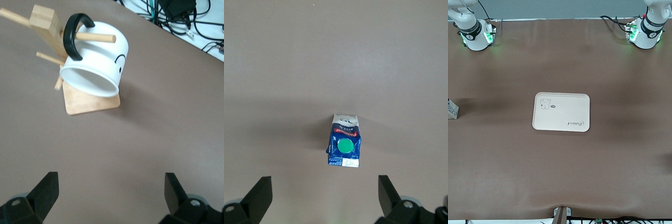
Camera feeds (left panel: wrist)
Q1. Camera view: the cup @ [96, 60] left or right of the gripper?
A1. Left.

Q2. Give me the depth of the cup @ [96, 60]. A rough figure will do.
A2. 25 cm.

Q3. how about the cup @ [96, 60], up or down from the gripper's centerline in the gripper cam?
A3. Up.

